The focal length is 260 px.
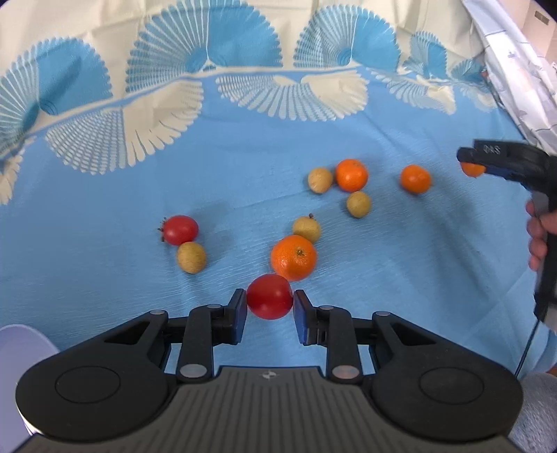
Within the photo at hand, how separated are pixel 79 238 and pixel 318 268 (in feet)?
0.781

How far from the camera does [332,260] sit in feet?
0.723

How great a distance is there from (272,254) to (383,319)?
0.403 ft

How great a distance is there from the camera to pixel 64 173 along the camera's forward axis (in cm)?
23.8

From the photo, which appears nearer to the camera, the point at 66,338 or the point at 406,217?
the point at 66,338

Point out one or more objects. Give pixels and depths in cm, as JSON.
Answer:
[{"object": "tomato", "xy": [270, 296], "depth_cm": 13.7}]

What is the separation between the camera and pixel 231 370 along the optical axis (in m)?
0.061

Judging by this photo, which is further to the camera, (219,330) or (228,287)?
(228,287)

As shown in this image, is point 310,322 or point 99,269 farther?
point 99,269

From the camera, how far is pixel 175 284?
0.202 m

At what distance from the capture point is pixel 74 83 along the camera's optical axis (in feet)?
0.828

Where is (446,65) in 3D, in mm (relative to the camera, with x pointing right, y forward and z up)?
(508, 506, 489)

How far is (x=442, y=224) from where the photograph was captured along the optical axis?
24.7 centimetres

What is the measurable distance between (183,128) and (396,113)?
325mm

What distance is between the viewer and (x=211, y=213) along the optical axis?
9.49 inches

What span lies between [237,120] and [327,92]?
158 mm

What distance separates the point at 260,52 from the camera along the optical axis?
0.355 m

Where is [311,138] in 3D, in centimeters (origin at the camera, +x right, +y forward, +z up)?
(4.9, 30.4, 11.7)
